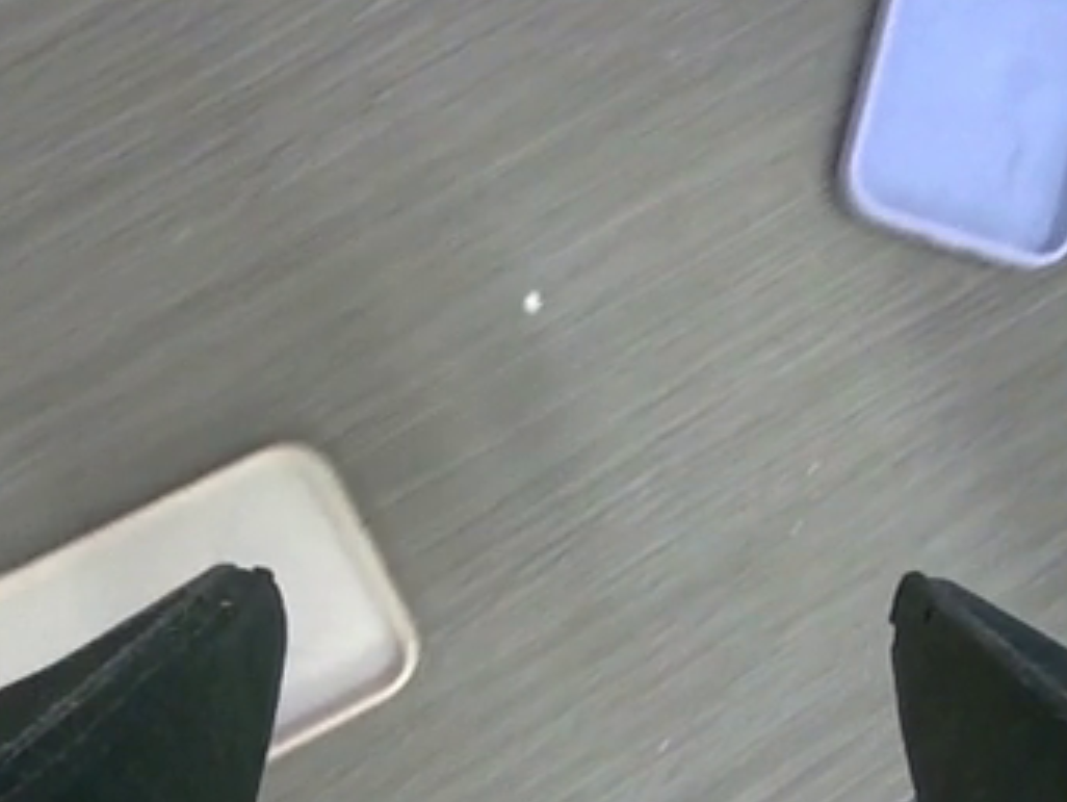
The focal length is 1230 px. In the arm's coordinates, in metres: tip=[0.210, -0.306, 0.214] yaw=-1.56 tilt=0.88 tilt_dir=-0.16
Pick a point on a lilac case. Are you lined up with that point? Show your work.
Lilac case: at (1006, 17)
Where the gripper would land, going straight down: (448, 511)
Error right in the image ~ 0.167 m
Error up in the image ~ 0.147 m
Image right, in the arm's axes = (cos(yaw), sin(yaw)) = (cos(-1.56), sin(-1.56)) = (0.011, -1.000)
Image up, in the arm's axes = (-sin(yaw), cos(yaw)) = (1.000, 0.011)
Move = error right * image right + error up * image up = 0.167 * (0.011, -1.000) + 0.147 * (1.000, 0.011) = (0.149, -0.165) m
New position = tip + move = (0.210, -0.306) + (0.149, -0.165) = (0.359, -0.471) m
Distance to move = sqrt(0.149**2 + (-0.165)**2) = 0.222 m
Lined up (within 0.02 m)? 0.222 >= 0.02, so no
